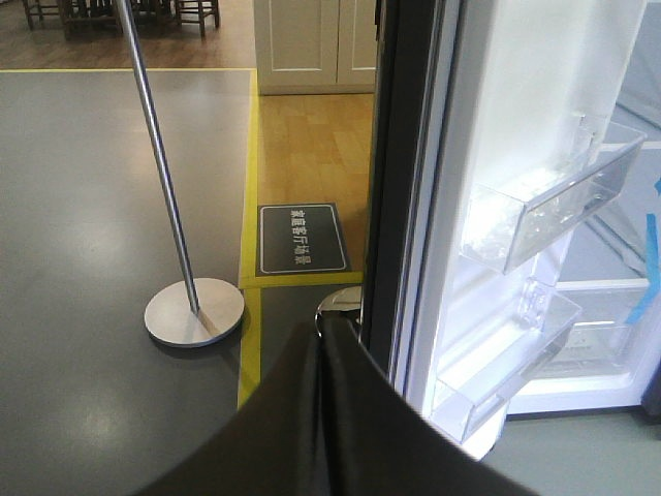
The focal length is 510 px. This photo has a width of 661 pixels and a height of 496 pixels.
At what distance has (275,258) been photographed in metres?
1.935

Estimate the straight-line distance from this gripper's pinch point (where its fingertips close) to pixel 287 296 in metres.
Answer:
1.644

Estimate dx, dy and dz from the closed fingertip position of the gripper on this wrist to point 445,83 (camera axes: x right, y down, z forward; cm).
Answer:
(12.4, -17.0, 37.9)

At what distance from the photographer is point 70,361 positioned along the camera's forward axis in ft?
4.772

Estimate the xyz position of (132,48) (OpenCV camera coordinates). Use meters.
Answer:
(-0.366, -0.352, 1.016)

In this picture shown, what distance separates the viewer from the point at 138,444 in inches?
48.76

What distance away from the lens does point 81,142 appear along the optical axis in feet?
8.210

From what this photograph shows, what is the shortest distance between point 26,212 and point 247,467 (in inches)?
85.77

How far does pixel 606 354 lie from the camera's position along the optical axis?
1242 millimetres

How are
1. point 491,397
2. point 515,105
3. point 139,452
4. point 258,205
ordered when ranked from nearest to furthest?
point 515,105 → point 491,397 → point 139,452 → point 258,205

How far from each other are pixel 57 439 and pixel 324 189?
5.243 feet

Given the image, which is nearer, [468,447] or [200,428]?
[468,447]

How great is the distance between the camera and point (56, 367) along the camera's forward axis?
1.435 metres

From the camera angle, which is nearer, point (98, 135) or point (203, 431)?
point (203, 431)

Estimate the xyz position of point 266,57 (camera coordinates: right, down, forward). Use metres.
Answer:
(-0.314, -1.041, 3.156)

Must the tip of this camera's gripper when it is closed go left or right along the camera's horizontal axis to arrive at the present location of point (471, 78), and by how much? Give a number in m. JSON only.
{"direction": "right", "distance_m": 0.146}

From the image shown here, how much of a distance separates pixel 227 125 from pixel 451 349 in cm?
214.9

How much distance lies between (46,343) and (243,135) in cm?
139.4

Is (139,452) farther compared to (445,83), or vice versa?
(139,452)

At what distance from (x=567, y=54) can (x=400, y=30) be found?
0.881 ft

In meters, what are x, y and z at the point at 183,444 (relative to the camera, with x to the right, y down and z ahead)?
(-0.325, 0.529, 1.245)

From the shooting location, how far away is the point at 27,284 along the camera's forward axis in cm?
166.2

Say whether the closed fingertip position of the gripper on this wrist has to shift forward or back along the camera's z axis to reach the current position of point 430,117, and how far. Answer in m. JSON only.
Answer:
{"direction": "forward", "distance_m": 0.394}

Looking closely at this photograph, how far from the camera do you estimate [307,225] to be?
7.120 feet

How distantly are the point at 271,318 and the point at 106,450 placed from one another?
1.927 ft

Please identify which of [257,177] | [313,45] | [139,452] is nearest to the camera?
[139,452]

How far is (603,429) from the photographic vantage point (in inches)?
47.18
